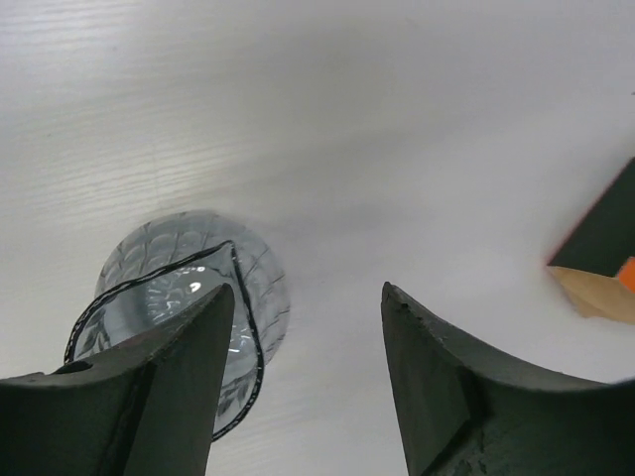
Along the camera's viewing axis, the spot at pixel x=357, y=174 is 9.6 in out.
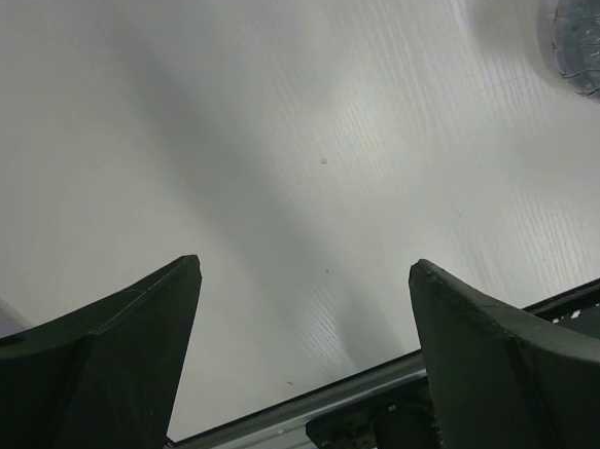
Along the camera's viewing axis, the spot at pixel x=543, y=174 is 11.9 in out.
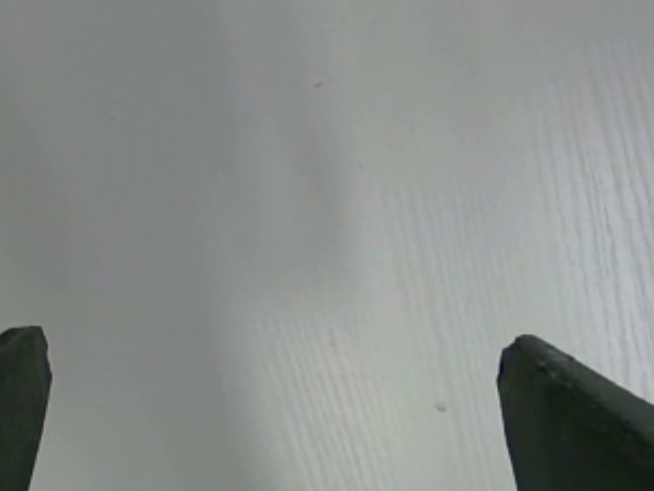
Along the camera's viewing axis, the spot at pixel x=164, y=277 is 12.8 in out.
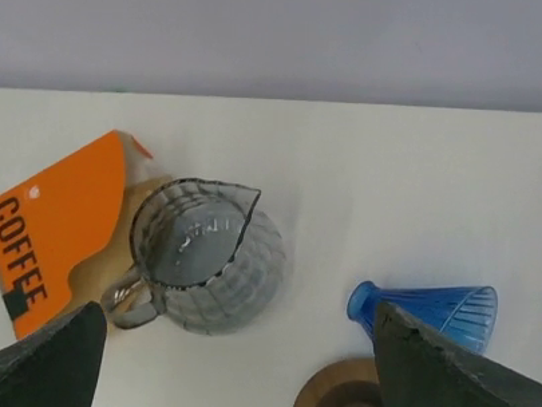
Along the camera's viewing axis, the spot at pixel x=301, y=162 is 17.4 in out.
